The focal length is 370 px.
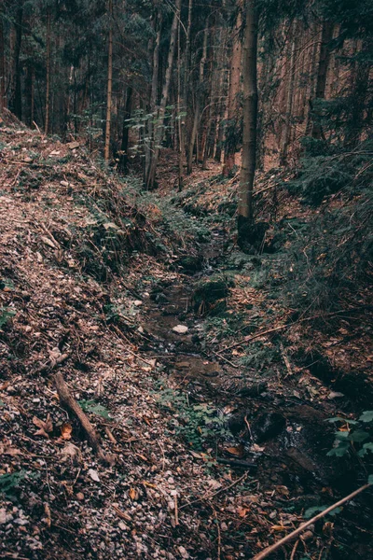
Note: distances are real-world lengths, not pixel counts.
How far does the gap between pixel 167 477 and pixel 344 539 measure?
1545 mm

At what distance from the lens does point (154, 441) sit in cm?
371

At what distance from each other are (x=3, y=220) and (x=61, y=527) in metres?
5.13

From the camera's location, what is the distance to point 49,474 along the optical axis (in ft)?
9.00

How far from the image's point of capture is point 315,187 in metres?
6.01

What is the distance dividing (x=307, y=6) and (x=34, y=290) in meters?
6.99

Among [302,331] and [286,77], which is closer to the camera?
[302,331]

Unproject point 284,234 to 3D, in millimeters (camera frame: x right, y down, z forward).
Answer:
(1803, -829, 6723)

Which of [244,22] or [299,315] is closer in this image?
[299,315]

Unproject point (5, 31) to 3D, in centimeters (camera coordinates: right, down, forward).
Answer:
(-883, -1210, 1786)

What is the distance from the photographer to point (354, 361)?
4.83 metres

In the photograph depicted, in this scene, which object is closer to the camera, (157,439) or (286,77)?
(157,439)

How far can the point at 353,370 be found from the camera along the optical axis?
4719mm

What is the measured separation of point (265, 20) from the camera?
302 inches

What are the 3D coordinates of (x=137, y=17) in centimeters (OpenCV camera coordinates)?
(-187, -1003, 1401)

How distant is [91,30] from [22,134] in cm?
787

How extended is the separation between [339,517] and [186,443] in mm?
1535

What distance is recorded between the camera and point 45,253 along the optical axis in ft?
19.9

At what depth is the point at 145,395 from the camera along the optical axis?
4.41 metres

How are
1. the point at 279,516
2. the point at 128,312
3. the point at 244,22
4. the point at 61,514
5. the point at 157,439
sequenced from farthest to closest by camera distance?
the point at 244,22, the point at 128,312, the point at 157,439, the point at 279,516, the point at 61,514

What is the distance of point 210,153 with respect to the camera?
85.6 ft

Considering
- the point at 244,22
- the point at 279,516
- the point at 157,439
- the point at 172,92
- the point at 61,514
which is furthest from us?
the point at 172,92

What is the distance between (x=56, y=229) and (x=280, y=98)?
17.3ft
